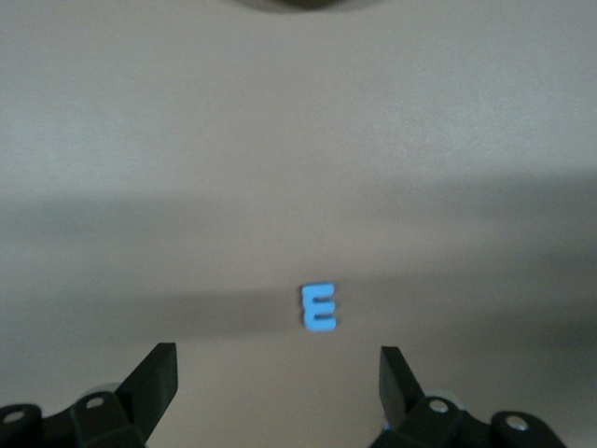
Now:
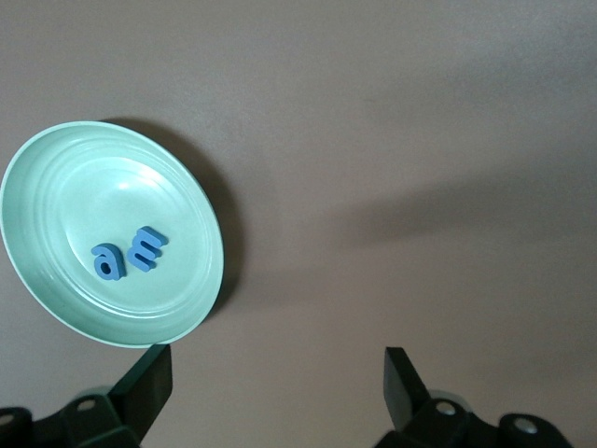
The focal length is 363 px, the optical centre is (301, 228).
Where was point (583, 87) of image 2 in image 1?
[160, 150]
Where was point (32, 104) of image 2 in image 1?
out of view
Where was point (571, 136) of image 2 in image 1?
[151, 192]
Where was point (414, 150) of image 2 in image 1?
[4, 173]
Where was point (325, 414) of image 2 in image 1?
out of view
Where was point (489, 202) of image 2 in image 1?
[78, 240]
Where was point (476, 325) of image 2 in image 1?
[66, 369]
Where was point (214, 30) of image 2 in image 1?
out of view
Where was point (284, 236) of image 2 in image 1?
out of view
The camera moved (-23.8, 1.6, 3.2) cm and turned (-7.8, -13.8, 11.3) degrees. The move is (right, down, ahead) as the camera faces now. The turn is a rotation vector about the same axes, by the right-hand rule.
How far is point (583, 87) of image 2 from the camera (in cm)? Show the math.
Same point in image 1: (160, 150)
Lens distortion: small
Without the rotation = (160, 150) rotated by (7.8, 13.8, -11.3) degrees = (234, 124)
Disparity in x = 234 − 583 = -349 px
Pixels from centre = 234 − 301 = -67 px
Depth = (focal length × move right − pixels from centre × move ahead) / disparity = (363 × (-23.8) − (-67) × 3.2) / (-349) = (-8639.4 − (-214.4)) / (-349) = -8425 / (-349) = 24.1 cm
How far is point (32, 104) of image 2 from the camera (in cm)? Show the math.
Same point in image 1: out of view, so can't triangulate
Depth by eye ≈ 29.8 cm
